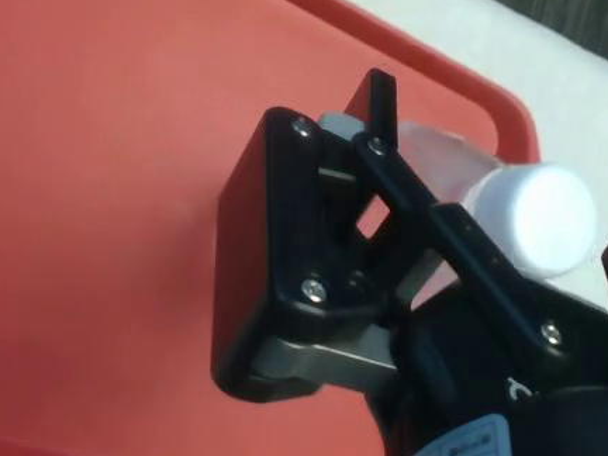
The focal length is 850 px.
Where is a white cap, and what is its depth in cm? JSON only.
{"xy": [536, 211], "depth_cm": 22.9}
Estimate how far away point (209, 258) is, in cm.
41.7
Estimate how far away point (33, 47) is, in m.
0.378
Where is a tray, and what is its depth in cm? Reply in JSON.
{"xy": [121, 59], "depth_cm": 39.6}
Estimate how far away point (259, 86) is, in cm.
42.8
